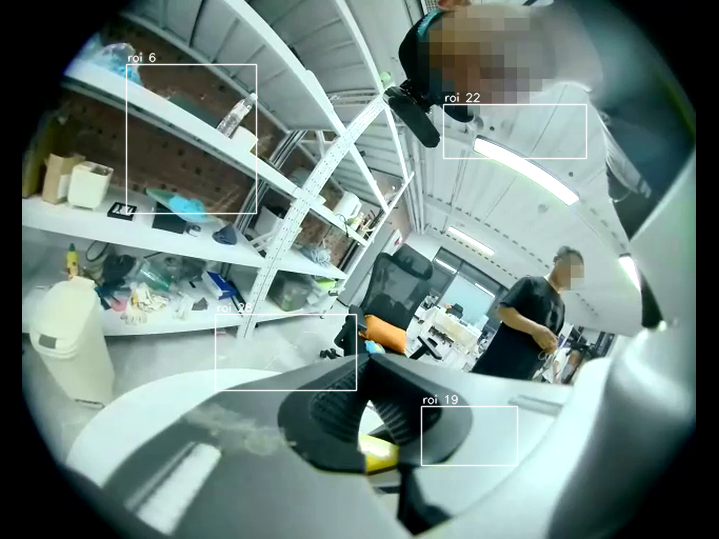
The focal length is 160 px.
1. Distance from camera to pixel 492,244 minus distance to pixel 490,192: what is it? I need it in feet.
3.9 feet
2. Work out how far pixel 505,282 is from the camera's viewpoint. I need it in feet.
12.4 feet
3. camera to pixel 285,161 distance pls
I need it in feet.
3.4 feet
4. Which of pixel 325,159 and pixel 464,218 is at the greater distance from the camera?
pixel 464,218
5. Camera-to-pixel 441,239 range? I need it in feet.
15.0 feet
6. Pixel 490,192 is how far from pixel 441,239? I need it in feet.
8.9 feet
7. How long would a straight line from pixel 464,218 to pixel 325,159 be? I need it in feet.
10.5 feet
